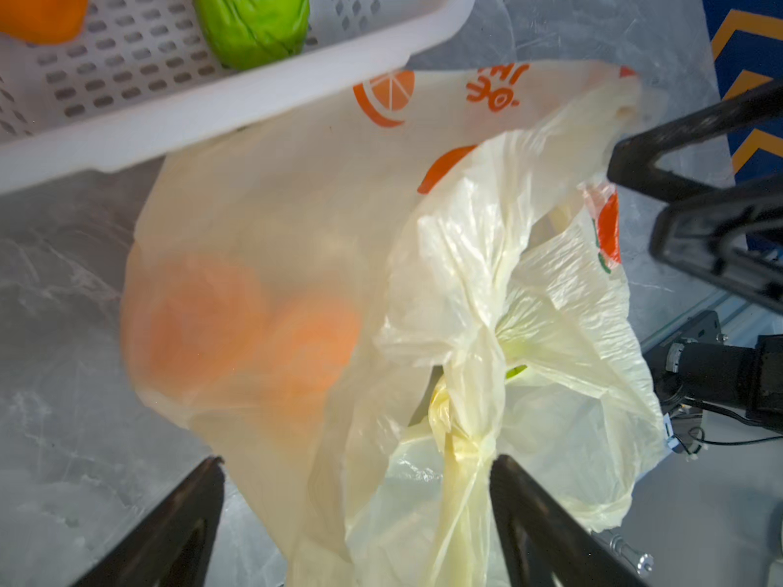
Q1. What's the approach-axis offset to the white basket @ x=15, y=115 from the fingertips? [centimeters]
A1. 12.6 cm.

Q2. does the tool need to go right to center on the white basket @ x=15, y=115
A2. No.

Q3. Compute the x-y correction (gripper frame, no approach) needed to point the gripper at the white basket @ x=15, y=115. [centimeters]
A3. 17.1 cm left and 8.7 cm up.

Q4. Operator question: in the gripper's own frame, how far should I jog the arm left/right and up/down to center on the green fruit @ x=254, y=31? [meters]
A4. 0.055 m left and 0.125 m up.

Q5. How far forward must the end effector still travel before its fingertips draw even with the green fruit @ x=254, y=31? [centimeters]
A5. 16.1 cm.

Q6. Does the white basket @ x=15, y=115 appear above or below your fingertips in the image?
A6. Above.

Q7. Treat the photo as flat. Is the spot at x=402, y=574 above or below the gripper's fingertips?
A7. Below.

